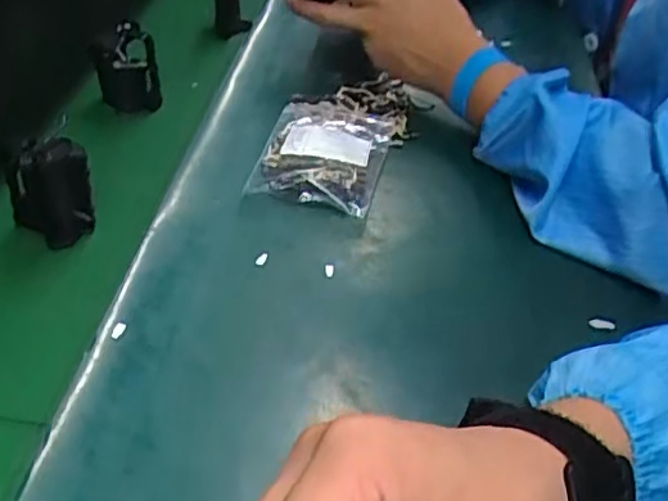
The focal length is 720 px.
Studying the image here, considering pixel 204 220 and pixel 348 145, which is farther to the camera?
pixel 348 145

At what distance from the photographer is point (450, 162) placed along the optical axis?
0.596 m

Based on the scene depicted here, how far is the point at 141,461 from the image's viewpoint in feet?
1.213

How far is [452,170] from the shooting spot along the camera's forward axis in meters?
0.590

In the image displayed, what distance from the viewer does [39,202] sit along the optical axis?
510mm

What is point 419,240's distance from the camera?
1.763 ft

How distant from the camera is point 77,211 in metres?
0.521

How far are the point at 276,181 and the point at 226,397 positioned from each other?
0.187 m

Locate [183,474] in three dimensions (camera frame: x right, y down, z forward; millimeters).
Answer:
(-78, 115, 368)

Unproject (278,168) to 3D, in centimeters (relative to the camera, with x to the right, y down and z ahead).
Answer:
(-4.3, -6.2, 54.8)

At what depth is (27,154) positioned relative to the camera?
1.535 ft

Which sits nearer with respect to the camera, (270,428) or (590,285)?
(270,428)

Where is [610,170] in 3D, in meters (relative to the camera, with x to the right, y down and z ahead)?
(0.190, -0.055, 0.499)

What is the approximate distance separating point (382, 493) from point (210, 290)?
262 mm

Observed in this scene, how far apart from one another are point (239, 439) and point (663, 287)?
30.0 centimetres

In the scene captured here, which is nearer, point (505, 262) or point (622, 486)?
point (622, 486)

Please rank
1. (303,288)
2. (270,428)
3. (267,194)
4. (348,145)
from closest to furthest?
(270,428)
(303,288)
(267,194)
(348,145)

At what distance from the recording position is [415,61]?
64.9 cm

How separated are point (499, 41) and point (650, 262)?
1.122 ft

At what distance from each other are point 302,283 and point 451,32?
0.349m

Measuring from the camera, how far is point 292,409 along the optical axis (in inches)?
15.97

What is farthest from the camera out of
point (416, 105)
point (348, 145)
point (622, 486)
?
point (416, 105)

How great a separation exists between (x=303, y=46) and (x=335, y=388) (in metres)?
0.348
